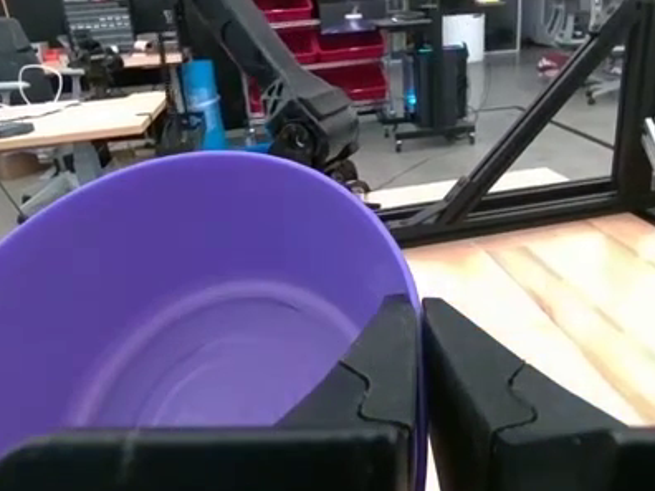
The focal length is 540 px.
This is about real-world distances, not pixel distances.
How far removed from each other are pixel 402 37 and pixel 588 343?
3.490m

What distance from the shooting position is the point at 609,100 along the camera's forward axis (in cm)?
396.5

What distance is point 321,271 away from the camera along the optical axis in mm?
143

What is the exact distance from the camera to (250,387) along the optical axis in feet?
0.486

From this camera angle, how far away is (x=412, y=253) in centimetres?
55.0

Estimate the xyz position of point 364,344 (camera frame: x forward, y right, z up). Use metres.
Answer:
(0.082, 0.006, -0.015)

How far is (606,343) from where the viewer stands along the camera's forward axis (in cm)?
38.7

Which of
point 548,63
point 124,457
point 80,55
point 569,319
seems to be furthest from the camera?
point 548,63

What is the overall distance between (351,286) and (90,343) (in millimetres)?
77

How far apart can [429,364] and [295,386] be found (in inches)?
2.56

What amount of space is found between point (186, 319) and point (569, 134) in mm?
3714

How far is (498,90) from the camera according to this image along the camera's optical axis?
4096 millimetres

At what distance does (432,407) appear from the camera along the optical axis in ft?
0.287

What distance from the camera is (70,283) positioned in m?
0.148

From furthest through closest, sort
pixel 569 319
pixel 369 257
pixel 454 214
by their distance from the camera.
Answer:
pixel 454 214
pixel 569 319
pixel 369 257

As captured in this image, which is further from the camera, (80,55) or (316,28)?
(316,28)

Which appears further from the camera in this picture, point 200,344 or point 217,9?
point 217,9

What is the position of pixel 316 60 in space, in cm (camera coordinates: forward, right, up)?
(360.1, -6.9, 125.4)

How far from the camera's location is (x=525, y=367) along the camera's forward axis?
73 mm

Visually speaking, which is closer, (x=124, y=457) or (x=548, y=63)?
(x=124, y=457)

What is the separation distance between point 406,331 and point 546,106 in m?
0.509

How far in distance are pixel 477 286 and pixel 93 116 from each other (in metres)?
1.756

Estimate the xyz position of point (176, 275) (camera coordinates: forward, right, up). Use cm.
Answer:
(15.6, -4.3, -0.8)
